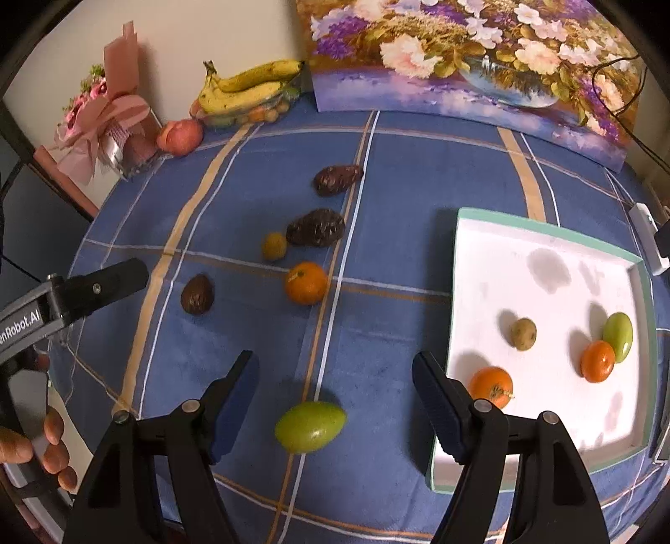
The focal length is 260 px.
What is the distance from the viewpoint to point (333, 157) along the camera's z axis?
295mm

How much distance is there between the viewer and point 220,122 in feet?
1.24

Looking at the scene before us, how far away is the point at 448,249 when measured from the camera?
0.22m

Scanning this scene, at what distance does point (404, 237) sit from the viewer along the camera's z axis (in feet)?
0.77

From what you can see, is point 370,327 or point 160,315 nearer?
point 370,327

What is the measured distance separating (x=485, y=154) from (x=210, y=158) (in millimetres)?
421

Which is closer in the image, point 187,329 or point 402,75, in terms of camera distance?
point 187,329

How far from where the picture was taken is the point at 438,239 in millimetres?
227

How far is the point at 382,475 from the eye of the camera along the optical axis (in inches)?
6.26

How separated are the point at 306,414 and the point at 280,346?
70 mm

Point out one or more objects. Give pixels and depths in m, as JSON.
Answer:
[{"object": "orange mandarin", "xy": [306, 283], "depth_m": 0.207}, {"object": "small yellow-brown round fruit", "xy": [274, 246], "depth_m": 0.237}, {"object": "green oval fruit", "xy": [310, 426], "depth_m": 0.156}, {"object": "blue checked tablecloth", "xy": [398, 176], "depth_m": 0.264}]

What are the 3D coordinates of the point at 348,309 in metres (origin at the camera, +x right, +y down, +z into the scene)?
(0.013, 0.019, 0.219)

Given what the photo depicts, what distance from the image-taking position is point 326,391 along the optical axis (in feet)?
0.64

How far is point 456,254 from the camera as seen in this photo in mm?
187

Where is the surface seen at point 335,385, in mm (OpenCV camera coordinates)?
(2, 79, 196)

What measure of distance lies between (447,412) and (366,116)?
0.39 metres

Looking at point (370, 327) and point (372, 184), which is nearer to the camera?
point (370, 327)

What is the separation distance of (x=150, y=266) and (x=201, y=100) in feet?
1.07
